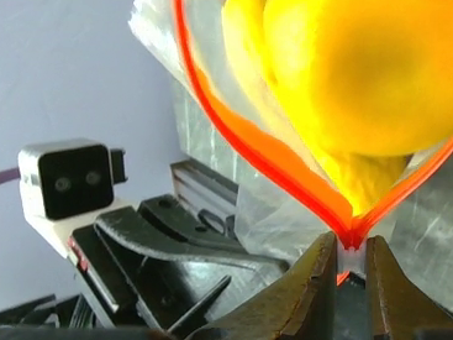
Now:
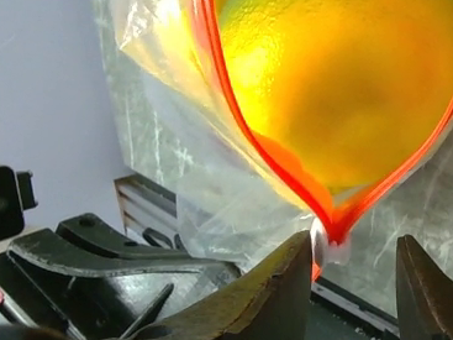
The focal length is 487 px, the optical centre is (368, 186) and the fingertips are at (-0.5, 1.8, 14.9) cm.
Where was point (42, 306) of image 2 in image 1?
[118, 278]
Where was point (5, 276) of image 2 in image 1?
[91, 247]
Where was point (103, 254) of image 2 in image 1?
[174, 236]
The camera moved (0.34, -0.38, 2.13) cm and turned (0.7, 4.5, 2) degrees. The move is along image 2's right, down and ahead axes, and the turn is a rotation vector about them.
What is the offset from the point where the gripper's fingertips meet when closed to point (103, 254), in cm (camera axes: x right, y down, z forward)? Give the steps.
Same point in image 1: (174, 236)
Lens distortion: too large to triangulate
Depth: about 25.7 cm
Right of the camera: about -14.2 cm
Down from the camera: about 3.6 cm
Offset = (right, down, depth) - fingertips = (-14.2, 3.6, 25.7) - (-0.5, 1.8, 14.9) = (-13.7, 1.8, 10.8) cm
Between the fingers? no
